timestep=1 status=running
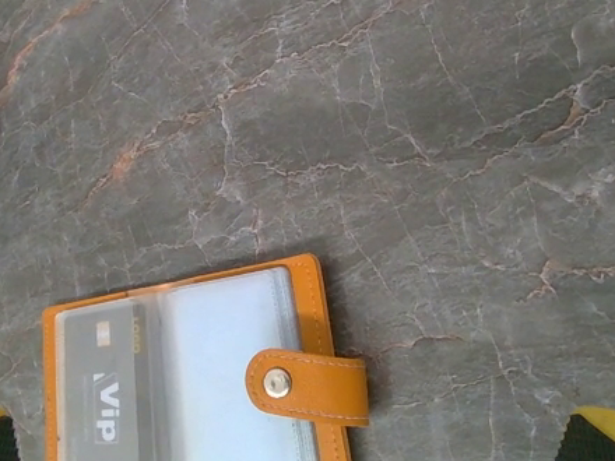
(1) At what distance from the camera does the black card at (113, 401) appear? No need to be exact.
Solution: ~24 centimeters
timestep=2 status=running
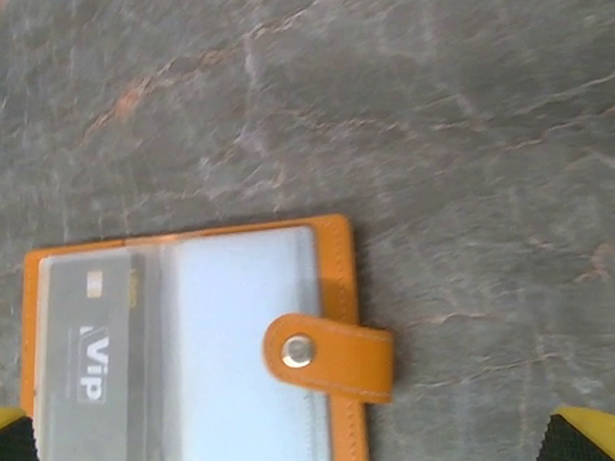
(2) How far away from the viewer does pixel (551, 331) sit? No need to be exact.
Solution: ~17 centimeters
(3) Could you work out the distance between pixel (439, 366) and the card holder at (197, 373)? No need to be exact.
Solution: ~9 centimeters
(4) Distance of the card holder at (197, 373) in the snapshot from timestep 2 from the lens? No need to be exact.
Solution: ~20 centimeters
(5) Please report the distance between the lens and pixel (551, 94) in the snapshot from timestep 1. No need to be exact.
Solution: ~18 centimeters
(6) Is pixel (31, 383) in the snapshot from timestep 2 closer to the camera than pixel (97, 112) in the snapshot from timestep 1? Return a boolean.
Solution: true
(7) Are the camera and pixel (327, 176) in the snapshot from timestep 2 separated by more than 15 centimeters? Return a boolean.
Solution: true
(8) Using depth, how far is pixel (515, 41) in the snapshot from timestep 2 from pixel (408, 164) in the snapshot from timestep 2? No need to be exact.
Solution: ~5 centimeters
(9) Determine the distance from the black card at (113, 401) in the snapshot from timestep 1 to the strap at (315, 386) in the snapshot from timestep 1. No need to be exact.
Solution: ~11 centimeters
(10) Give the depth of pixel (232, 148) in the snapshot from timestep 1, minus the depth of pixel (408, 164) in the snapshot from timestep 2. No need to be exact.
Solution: 5 centimeters
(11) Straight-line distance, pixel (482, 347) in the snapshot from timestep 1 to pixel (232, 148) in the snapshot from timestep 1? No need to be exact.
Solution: ~13 centimeters
